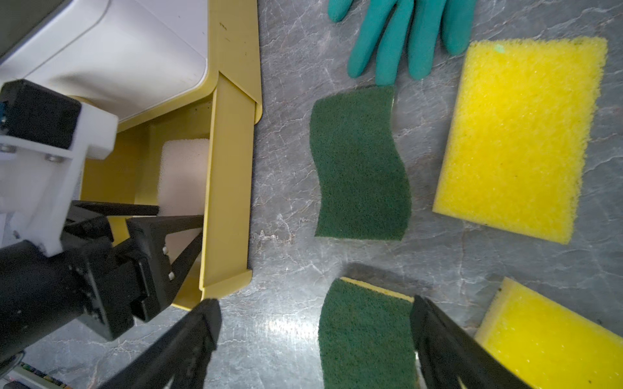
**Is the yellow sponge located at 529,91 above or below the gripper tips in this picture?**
above

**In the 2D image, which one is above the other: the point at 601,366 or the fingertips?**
the fingertips

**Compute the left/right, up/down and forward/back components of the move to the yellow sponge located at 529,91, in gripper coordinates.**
right: 13.7 centimetres / up: 7.8 centimetres / forward: 8.9 centimetres

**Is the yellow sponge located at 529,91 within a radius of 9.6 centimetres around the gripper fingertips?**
no

